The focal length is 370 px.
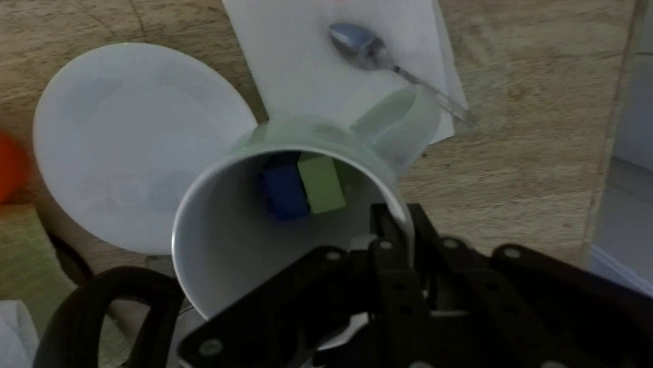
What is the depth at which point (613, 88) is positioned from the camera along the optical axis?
0.325 meters

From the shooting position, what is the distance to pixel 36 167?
0.303 meters

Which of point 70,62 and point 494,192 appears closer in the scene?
point 70,62

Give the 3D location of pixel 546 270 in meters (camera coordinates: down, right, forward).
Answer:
(0.025, 0.064, 0.111)

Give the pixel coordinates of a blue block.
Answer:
[285, 192]

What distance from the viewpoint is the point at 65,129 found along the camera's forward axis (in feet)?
0.923

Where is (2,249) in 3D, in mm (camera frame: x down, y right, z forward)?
(50, -259, 297)

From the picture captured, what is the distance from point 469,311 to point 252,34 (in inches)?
9.84

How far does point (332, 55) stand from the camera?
0.289 m

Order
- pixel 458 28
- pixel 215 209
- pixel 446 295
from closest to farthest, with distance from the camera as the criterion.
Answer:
pixel 446 295, pixel 215 209, pixel 458 28

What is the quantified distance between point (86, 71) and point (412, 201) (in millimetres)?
280

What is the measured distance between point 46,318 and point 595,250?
2.523 feet

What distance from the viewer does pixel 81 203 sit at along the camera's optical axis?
305 mm

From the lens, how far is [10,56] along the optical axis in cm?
27.1

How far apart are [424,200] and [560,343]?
10.99 inches

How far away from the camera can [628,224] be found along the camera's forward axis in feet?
2.093

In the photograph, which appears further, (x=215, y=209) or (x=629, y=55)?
(x=629, y=55)

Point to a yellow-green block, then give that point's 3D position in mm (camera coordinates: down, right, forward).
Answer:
(322, 185), at (-1, -4, 206)

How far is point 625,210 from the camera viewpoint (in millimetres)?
657
